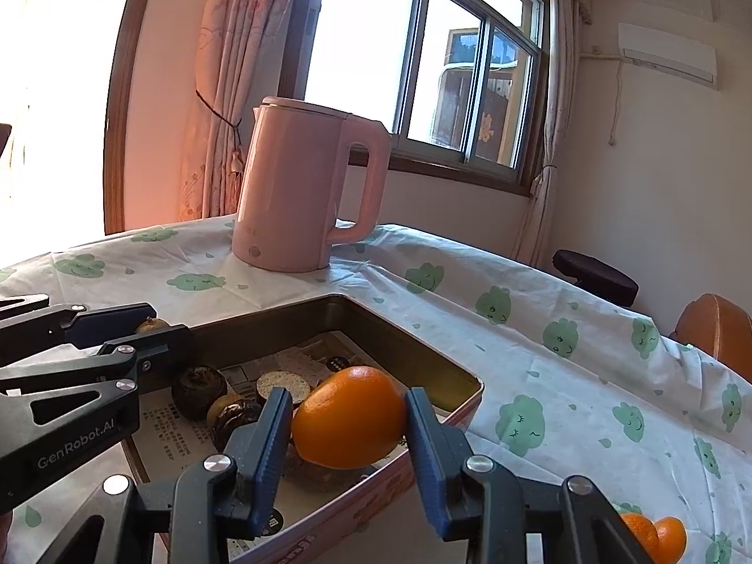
- the orange near column 351, row 421 - width: 3.8 cm
